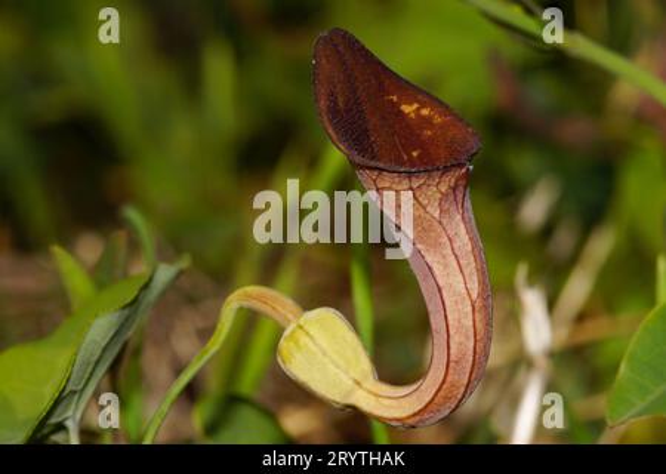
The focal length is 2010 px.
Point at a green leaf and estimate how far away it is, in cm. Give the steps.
Position in the image: (104, 350)
Edges: (37, 436), (181, 261)
Apparent size = √((181 − 37)² + (436 − 261)²) = 227 px
Actual size ≈ 2.1 cm
Depth = focal length × actual size ÷ apparent size = 2010 × 2.1 ÷ 227 = 18.6 cm
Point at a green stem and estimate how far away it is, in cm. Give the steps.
Position in the image: (218, 339)
Edges: (142, 442), (274, 291)
Apparent size = √((274 − 142)² + (442 − 291)²) = 201 px
Actual size ≈ 1.8 cm
Depth = focal length × actual size ÷ apparent size = 2010 × 1.8 ÷ 201 = 18.0 cm
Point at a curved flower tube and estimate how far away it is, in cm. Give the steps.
Position in the image: (437, 237)
Edges: (366, 412), (404, 80)
Apparent size = √((404 − 366)² + (412 − 80)²) = 334 px
Actual size ≈ 2.8 cm
Depth = focal length × actual size ÷ apparent size = 2010 × 2.8 ÷ 334 = 16.9 cm
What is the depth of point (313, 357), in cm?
17.3
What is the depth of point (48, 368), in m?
0.186
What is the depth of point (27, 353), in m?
0.187
